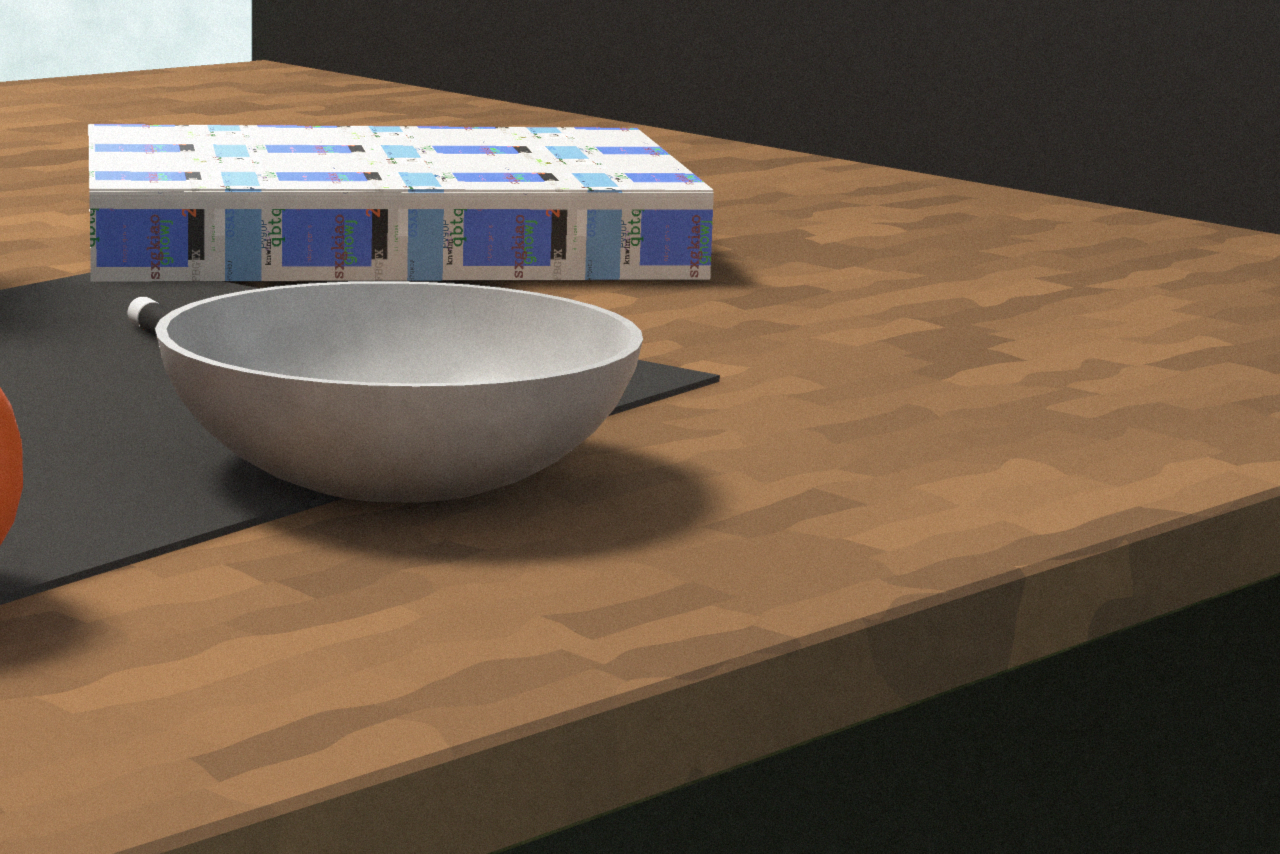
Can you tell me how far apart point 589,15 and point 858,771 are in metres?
0.41

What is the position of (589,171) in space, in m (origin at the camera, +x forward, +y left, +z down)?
(1.106, 0.019, -0.098)

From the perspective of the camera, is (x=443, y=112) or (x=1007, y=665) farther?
(x=443, y=112)

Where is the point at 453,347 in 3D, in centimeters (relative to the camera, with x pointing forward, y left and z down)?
(84.6, 5.5, -2.3)

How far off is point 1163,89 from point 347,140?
1.191ft

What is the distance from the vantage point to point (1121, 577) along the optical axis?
771 mm

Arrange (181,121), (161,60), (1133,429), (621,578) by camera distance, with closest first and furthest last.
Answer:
(621,578) → (1133,429) → (181,121) → (161,60)

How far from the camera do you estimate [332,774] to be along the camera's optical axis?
0.58m

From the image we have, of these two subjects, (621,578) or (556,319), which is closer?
(621,578)

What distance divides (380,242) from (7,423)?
405mm

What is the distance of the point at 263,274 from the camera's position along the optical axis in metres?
1.05

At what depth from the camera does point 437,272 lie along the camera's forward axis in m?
1.06

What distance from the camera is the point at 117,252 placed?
103.8 centimetres

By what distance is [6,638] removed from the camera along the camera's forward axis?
0.66 m

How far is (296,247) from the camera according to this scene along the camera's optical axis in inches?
41.31

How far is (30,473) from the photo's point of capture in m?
0.79

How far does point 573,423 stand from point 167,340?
11.1 cm
